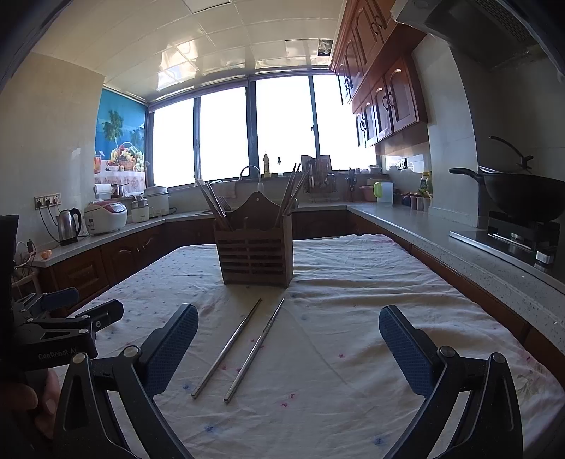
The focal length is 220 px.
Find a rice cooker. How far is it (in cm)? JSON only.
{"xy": [102, 215], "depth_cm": 101.4}
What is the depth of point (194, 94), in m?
1.947
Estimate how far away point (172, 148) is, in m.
2.149
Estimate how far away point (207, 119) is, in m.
2.074
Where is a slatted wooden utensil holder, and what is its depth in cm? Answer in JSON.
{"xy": [256, 252], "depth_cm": 41.6}
